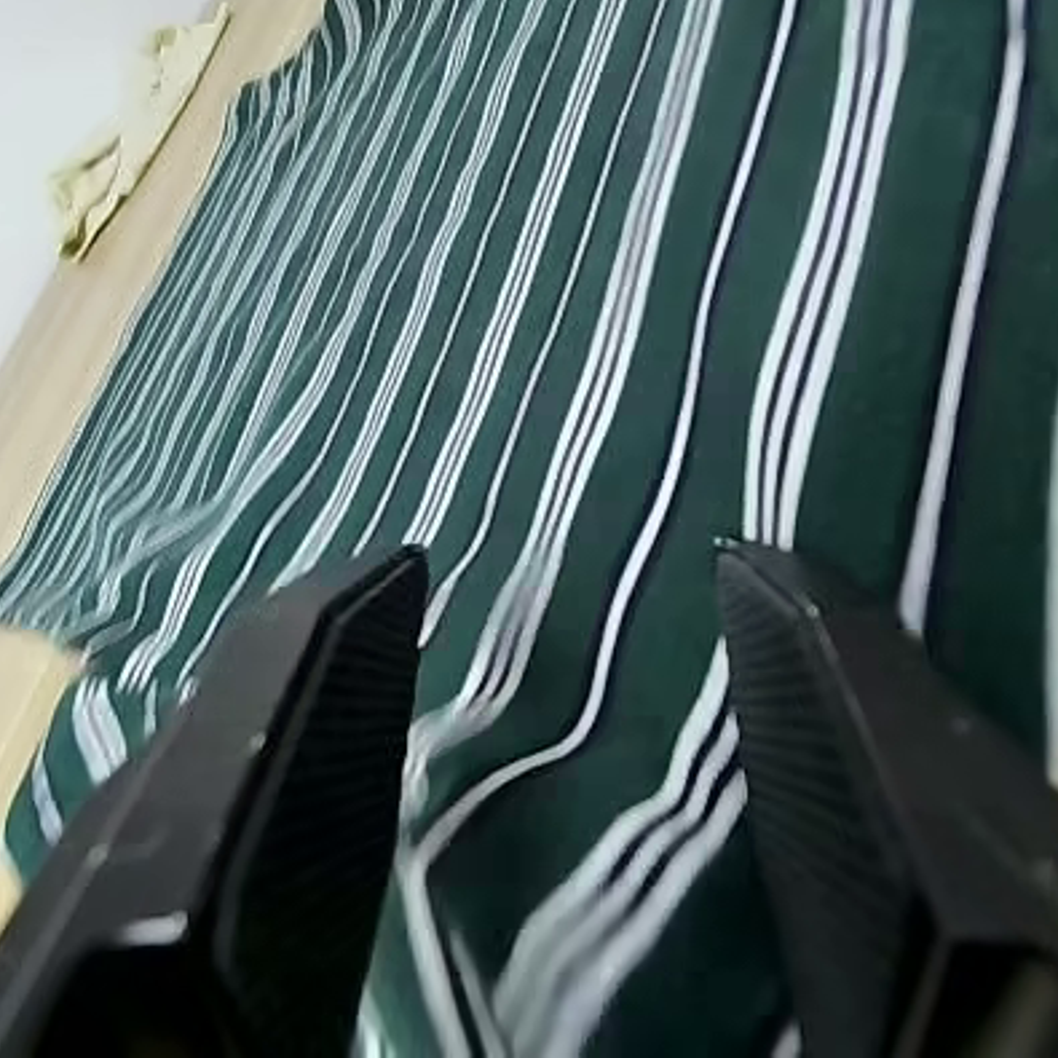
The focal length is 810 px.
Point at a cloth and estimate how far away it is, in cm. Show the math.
Location: (92, 186)
Edge pixels: (62, 226), (200, 25)
Size in pixels = √((200 − 62)² + (226 − 25)²) = 244 px
Real size ≈ 18.2 cm
Distance = focal length × real size / size in pixels = 810 × 18.2 / 244 = 60.4 cm
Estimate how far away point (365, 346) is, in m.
0.225
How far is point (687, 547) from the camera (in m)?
0.120
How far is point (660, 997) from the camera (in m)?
0.100
